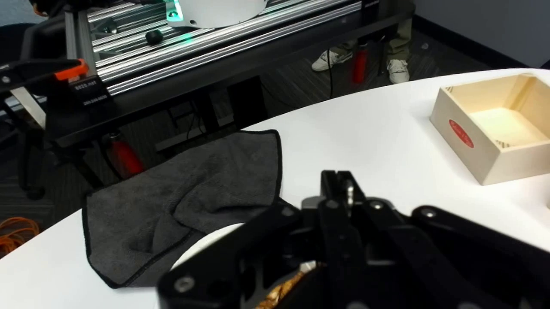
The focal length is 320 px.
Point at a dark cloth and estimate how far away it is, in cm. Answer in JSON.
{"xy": [212, 187], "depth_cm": 38.5}
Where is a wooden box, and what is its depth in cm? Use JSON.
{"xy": [490, 118], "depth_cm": 46.5}
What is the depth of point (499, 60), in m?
1.709
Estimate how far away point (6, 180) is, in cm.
167.4
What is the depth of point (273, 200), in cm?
38.6
